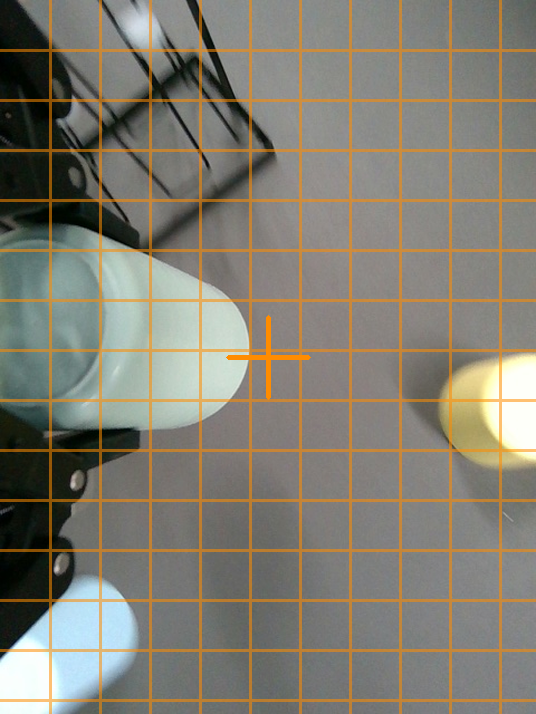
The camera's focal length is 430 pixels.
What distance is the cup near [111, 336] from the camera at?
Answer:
4.4in
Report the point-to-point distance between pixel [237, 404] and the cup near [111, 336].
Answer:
9.7in
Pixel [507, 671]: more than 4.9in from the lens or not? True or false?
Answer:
true
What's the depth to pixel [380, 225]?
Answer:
13.7in
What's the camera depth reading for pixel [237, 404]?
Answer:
13.9in
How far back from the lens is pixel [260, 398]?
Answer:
13.8in
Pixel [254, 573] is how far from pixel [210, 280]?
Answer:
9.5in
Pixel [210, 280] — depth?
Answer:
14.7in
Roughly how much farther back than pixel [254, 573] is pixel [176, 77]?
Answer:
2.7in
